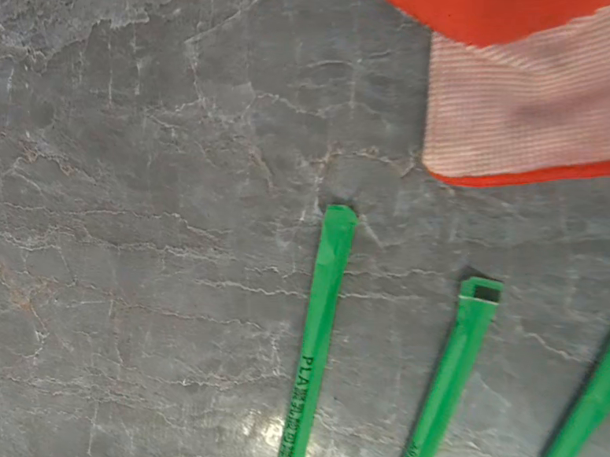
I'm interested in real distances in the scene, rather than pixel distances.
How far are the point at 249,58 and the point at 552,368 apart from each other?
16.7 cm

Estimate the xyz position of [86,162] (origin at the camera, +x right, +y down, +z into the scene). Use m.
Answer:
(-0.111, -0.033, 0.261)

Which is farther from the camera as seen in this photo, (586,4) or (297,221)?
(297,221)

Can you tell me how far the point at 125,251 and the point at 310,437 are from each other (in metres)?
0.127

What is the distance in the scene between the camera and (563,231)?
0.230 meters

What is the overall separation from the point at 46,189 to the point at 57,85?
0.051 metres

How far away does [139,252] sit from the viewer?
26.3 centimetres

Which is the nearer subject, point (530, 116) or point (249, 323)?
point (530, 116)

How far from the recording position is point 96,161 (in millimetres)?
260

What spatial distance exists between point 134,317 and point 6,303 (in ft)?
0.291

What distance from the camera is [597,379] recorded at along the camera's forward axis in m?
0.232

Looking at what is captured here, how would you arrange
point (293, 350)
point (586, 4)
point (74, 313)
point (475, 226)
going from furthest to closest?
point (74, 313)
point (293, 350)
point (475, 226)
point (586, 4)

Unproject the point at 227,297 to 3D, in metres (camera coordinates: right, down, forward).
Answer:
(-0.038, 0.031, 0.258)

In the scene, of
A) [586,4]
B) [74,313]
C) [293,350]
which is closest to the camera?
[586,4]

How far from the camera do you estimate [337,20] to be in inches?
9.12

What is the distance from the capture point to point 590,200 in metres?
0.228

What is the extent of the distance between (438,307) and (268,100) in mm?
107

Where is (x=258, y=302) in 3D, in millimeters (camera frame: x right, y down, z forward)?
(-23, 33, 255)

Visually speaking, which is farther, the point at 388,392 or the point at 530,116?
the point at 388,392

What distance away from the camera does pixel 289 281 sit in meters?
0.251

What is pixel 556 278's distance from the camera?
233mm

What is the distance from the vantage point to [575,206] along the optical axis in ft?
0.750

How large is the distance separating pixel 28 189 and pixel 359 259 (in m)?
0.176
